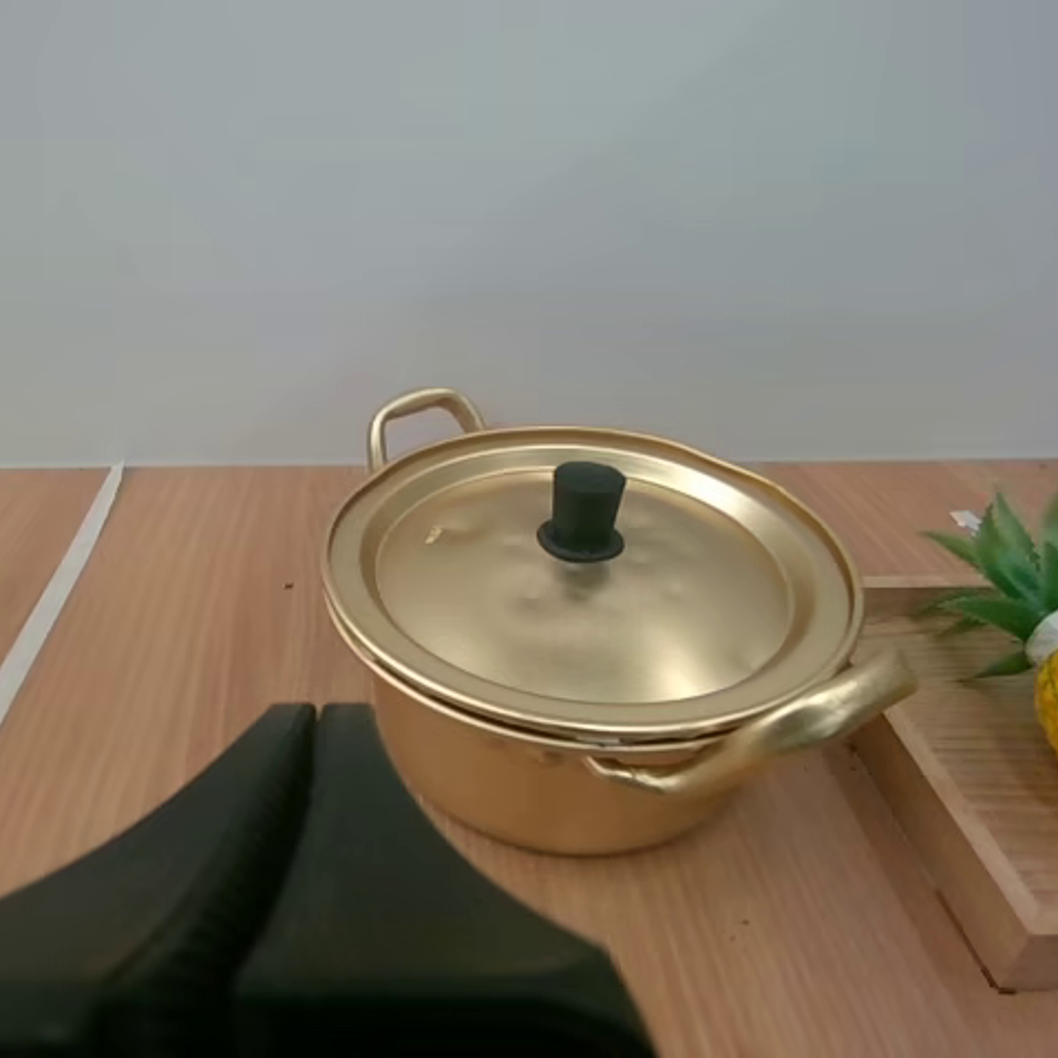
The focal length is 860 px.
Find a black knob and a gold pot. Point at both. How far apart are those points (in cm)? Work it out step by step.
Black knob: at (586, 513), depth ≈ 26.6 cm
Gold pot: at (597, 663), depth ≈ 23.9 cm
Offset across the image ≈ 4.2 cm
Depth offset = 26.6 - 23.9 = 2.7 cm
Straight-line distance = sqrt(offset across the image^2 + depth offset^2) = sqrt(4.2^2 + 2.7^2) = 5.0 cm
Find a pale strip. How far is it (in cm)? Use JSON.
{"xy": [3, 694], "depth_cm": 33.2}
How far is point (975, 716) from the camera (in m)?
0.308
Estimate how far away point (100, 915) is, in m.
0.062
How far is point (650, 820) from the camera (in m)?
0.251
